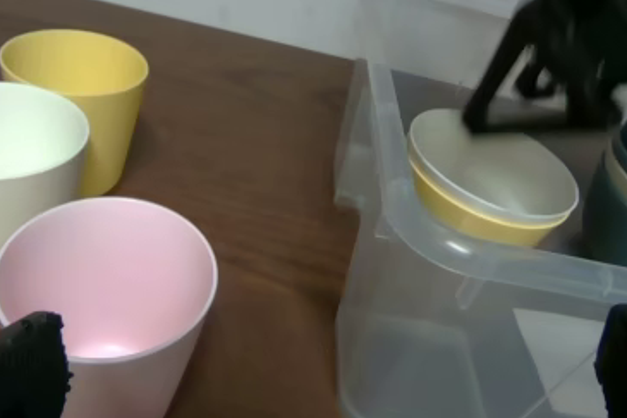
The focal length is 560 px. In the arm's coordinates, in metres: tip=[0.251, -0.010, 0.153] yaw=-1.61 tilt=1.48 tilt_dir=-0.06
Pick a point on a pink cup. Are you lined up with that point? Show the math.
Pink cup: at (105, 262)
Where the gripper would land if lowered straight down: below the image
Error right in the image: about -0.063 m
Error up in the image: about 0.112 m
Image right, in the arm's axes = (cos(yaw), sin(yaw)) = (cos(-1.61), sin(-1.61)) = (-0.039, -0.999)
Image up, in the arm's axes = (-sin(yaw), cos(yaw)) = (0.999, -0.039)
Move = error right * image right + error up * image up = -0.063 * (-0.039, -0.999) + 0.112 * (0.999, -0.039) = (0.114, 0.059) m
Target = tip + move = (0.251, -0.010) + (0.114, 0.059) = (0.365, 0.049) m
Distance to move = sqrt(0.114^2 + 0.059^2) = 0.128 m
Lined up (within 0.02 m)? 0.128 >= 0.02, so no
